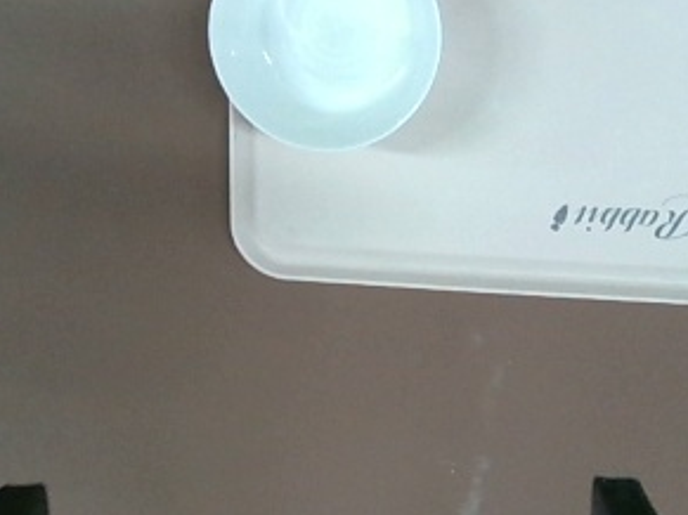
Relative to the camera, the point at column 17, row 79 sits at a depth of 21 in.
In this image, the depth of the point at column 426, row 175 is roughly 21 in.
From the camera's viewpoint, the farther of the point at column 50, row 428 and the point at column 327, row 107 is the point at column 50, row 428.
